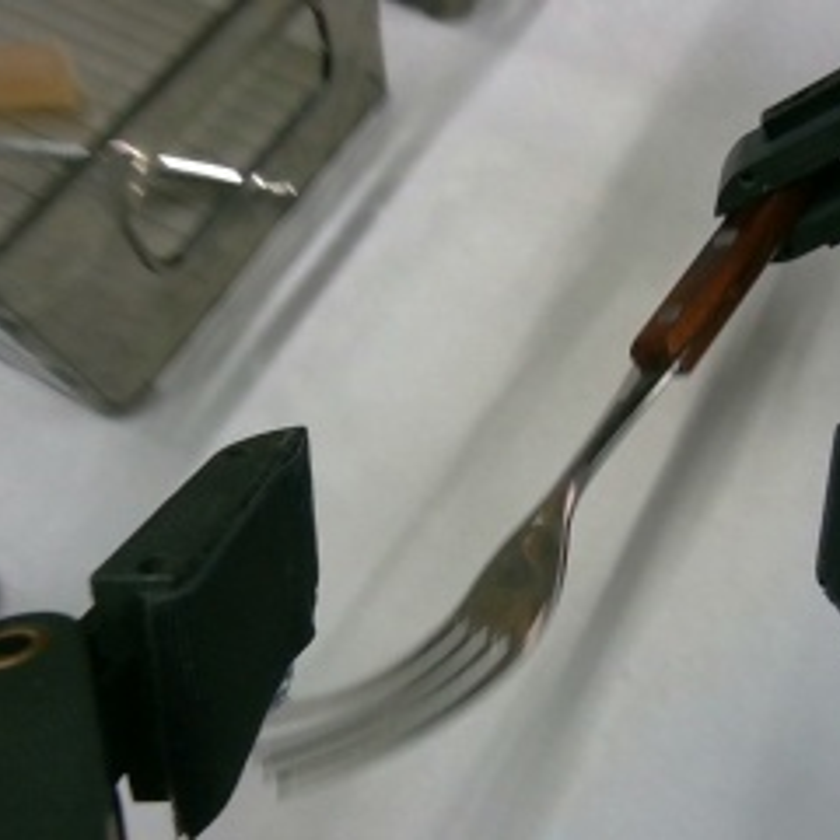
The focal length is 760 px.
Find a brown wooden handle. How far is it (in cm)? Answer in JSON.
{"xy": [687, 320], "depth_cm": 15.9}
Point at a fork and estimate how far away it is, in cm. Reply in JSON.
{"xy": [334, 729], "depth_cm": 18.9}
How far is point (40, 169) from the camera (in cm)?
24.9
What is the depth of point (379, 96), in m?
0.263
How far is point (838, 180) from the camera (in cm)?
17.9
